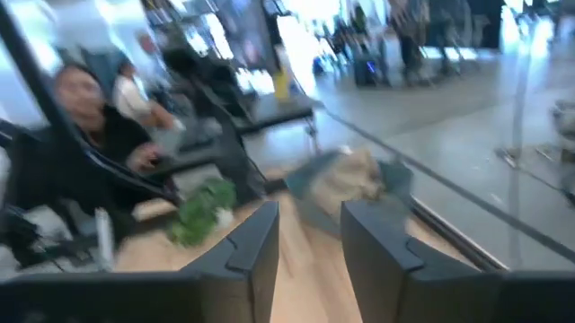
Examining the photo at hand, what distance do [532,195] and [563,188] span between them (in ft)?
0.506

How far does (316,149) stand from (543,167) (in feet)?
5.769

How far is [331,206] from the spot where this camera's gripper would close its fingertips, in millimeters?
466

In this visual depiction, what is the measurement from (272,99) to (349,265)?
1295mm

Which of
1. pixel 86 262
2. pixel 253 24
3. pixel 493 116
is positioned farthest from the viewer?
pixel 493 116

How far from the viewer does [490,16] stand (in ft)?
14.169

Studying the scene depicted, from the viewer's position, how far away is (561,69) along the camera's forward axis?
12.858 feet

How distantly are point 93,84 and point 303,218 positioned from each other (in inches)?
35.94

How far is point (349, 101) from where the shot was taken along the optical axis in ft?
15.209

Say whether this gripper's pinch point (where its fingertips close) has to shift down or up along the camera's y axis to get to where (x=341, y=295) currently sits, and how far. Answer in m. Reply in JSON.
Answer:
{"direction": "down", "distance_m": 0.213}

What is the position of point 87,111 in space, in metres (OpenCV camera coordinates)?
(-0.731, -0.191, 1.073)

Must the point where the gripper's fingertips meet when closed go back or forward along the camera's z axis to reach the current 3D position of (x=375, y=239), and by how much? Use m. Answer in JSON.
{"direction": "back", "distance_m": 0.034}

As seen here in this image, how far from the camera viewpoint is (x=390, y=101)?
4218 mm

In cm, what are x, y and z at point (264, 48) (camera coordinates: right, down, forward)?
(-7.3, -41.7, 105.2)

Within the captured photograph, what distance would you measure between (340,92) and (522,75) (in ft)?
8.495

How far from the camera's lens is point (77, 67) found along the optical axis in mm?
1032

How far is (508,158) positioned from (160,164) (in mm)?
2500

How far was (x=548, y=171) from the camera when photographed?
201.1 centimetres

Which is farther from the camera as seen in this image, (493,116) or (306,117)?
(493,116)

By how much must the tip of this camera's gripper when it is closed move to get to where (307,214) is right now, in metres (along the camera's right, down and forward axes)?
(0.044, 0.105, 0.590)

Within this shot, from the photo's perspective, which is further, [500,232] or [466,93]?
[466,93]

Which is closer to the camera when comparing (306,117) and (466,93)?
(306,117)

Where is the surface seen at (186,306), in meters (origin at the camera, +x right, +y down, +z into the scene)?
(-0.012, 0.018, 0.036)

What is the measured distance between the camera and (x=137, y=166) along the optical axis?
1135mm

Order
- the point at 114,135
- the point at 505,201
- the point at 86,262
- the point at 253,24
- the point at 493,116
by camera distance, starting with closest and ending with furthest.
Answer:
the point at 86,262 → the point at 253,24 → the point at 114,135 → the point at 505,201 → the point at 493,116

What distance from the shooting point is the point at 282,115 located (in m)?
1.128

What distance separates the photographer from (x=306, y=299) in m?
0.517
